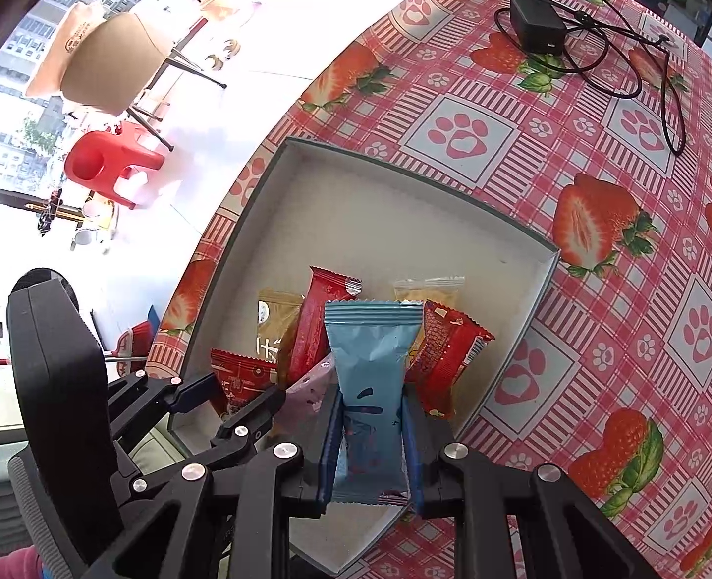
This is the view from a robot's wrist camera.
Tell me how far into the scene the shallow grey-white box located at <379, 207> sits, measured from the camera. A rough figure will do.
Answer: Looks like 21 centimeters.
distance from camera to the light blue snack packet located at <371, 371>? A rough figure will do.
Answer: Roughly 10 centimeters from the viewpoint.
distance from camera to the spot at <227, 130>? A rough figure will do.
Answer: I'd say 108 centimeters.
The spot at <215, 76> or the spot at <435, 134>, farther from camera?
Answer: The spot at <215, 76> is farther.
Estimate how far from the lens the spot at <213, 179> is. A rough figure will do.
Answer: Close to 106 centimeters.
